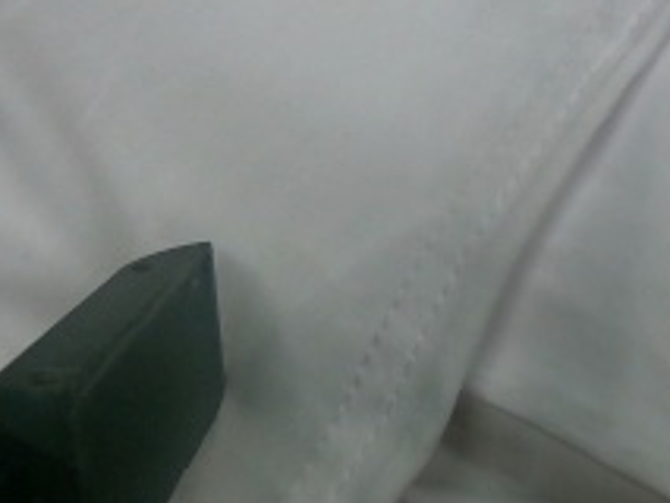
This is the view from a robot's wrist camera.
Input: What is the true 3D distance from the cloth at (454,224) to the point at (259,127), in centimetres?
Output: 3.3 centimetres
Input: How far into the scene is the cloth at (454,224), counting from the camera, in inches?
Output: 3.7 inches
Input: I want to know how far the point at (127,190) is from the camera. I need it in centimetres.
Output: 10.4 centimetres
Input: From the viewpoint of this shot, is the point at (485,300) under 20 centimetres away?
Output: yes
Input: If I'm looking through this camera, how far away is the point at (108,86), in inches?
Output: 4.4 inches
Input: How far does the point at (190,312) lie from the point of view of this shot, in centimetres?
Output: 8.2 centimetres
